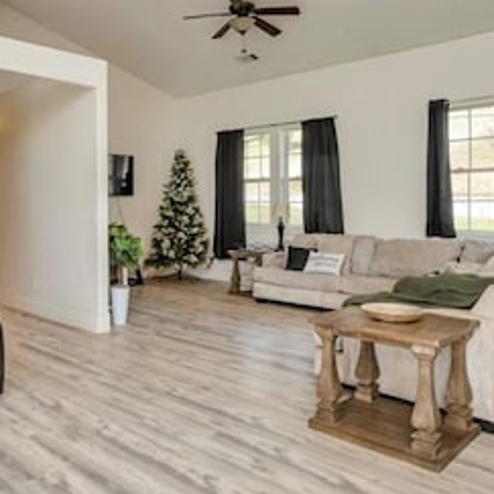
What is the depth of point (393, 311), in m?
2.758
